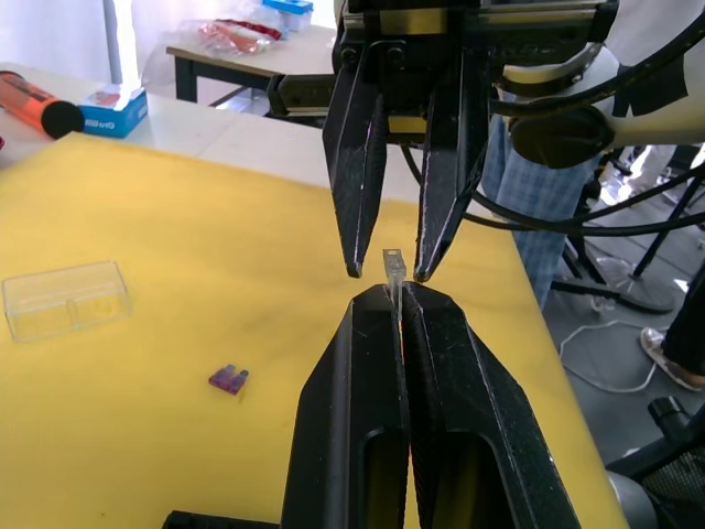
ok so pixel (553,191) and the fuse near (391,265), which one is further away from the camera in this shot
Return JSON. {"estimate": "pixel (553,191)"}
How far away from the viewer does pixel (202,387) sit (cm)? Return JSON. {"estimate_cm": 25.3}
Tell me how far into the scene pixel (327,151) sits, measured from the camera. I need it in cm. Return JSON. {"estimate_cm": 11.6}
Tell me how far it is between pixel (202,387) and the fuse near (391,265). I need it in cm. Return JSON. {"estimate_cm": 19.8}
